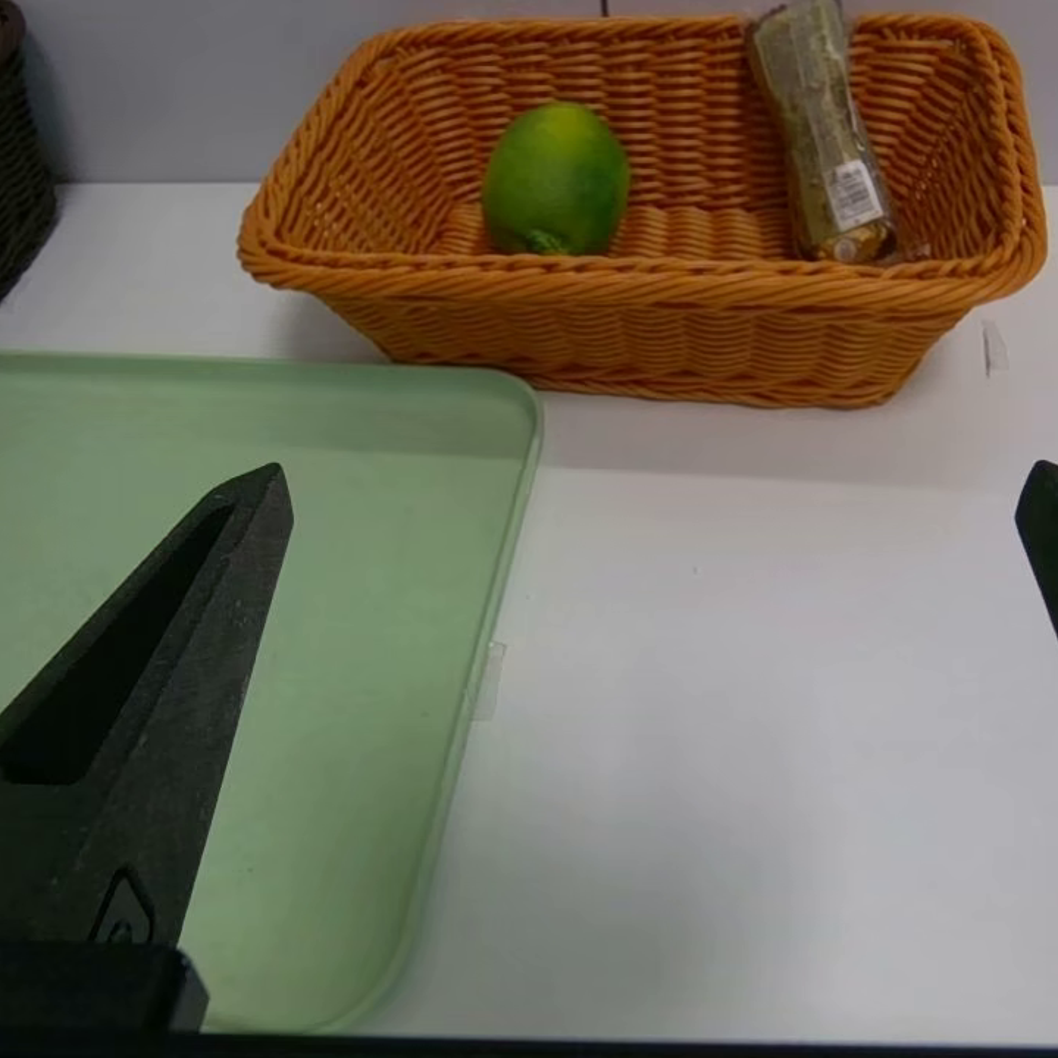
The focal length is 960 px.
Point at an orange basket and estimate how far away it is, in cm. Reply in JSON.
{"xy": [695, 318], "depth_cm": 35.1}
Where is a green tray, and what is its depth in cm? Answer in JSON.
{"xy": [113, 435], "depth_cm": 43.3}
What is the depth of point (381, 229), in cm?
44.9
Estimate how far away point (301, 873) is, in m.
0.295
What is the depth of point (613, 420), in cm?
41.1
